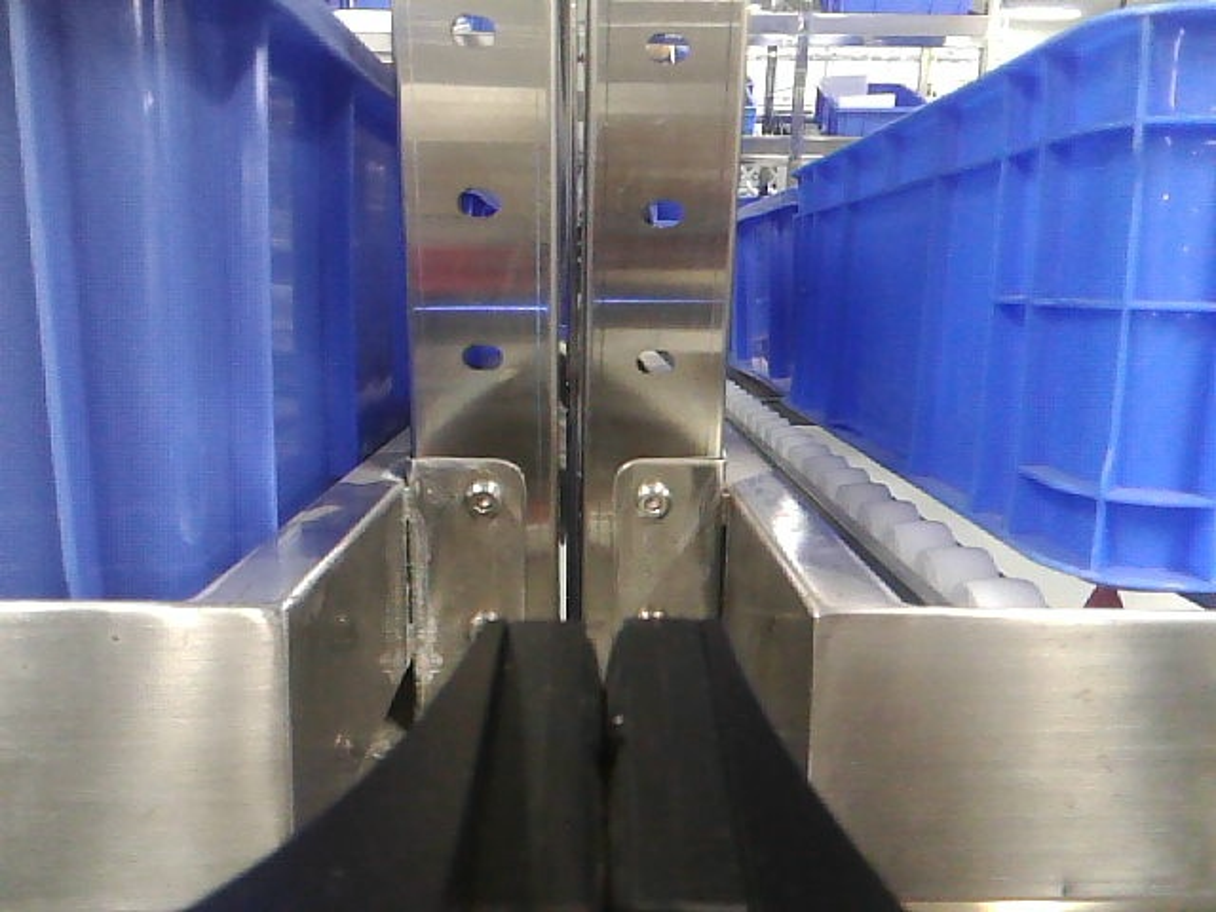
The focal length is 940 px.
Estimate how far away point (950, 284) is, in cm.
35.9
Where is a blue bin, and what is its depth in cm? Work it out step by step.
Location: (1007, 261)
Opposite edges: (1003, 69), (1003, 536)
Size in pixels = 536 - 69 = 467 px
True size ≈ 15.4 cm
Distance = focal length · true size / size in pixels = 940 · 15.4 / 467 = 31.0 cm
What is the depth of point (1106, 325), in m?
0.266
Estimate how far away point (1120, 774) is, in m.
0.204
